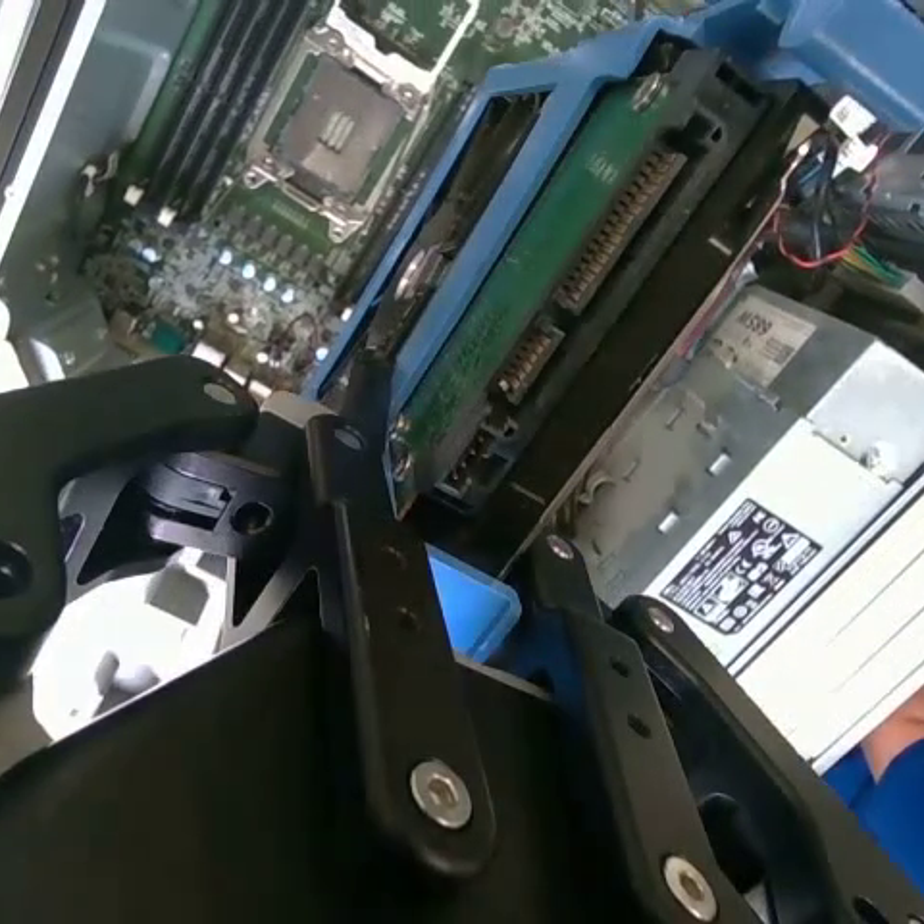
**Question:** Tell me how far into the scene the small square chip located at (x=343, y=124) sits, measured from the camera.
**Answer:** 42.7 centimeters

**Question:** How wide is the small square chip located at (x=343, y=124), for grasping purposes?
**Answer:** 5.0 centimeters

